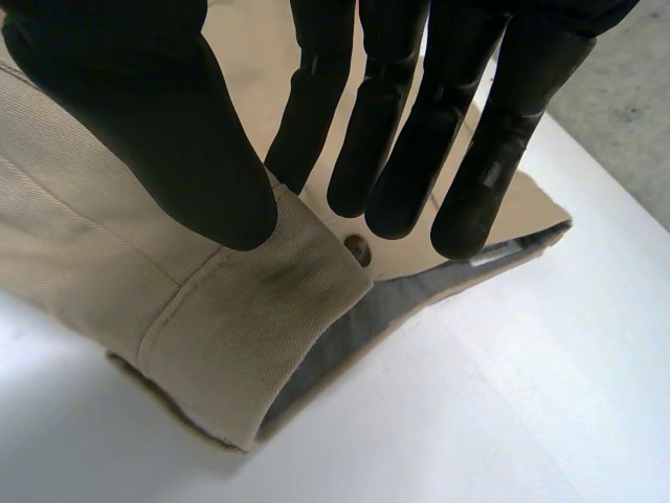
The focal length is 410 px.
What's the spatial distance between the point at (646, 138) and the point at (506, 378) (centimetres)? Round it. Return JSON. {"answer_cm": 55}
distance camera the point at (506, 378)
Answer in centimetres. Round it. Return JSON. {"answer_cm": 24}
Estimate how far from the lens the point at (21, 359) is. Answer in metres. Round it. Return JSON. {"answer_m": 0.13}
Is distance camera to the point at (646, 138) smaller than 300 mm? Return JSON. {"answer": false}
